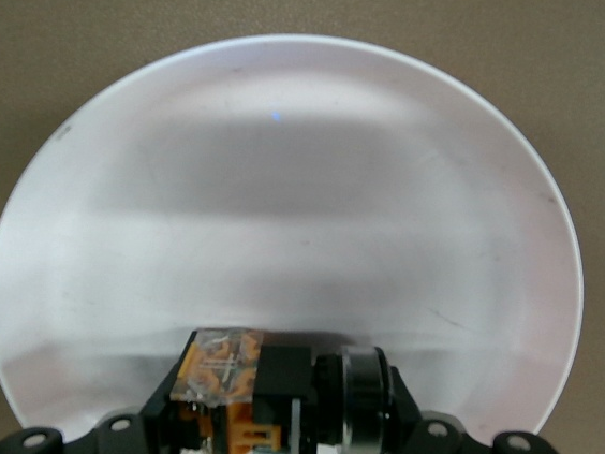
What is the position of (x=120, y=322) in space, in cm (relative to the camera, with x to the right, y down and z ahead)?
(-6.3, 3.3, 14.6)

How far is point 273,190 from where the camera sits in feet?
0.44

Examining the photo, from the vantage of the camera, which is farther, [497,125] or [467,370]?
[467,370]

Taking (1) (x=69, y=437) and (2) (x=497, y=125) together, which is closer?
(2) (x=497, y=125)

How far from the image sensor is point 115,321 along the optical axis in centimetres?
14.6

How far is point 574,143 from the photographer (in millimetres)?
134

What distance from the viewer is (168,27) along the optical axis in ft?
0.40

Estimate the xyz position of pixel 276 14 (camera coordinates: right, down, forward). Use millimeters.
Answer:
(-8, -62, 121)

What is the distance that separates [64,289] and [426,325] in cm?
12.5

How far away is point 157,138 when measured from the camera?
0.412 feet

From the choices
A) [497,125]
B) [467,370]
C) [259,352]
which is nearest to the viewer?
[497,125]

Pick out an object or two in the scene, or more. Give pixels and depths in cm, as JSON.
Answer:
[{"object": "orange switch", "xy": [276, 403], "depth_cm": 11.8}]

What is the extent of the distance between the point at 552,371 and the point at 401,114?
0.10m

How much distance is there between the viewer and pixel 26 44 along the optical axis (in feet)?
0.40

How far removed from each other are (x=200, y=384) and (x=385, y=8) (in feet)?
0.41

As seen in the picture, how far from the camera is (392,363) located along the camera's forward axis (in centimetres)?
15.5

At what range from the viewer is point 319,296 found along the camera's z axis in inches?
5.74

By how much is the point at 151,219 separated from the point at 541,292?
0.429ft
